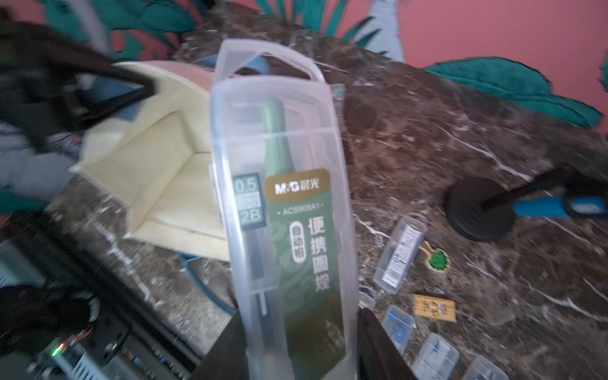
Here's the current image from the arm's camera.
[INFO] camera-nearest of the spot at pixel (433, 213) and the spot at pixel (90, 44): The spot at pixel (433, 213)
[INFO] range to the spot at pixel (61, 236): 461 mm
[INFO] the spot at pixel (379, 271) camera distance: 382 mm
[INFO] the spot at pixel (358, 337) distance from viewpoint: 82 mm
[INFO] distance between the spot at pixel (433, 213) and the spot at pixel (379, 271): 145 mm
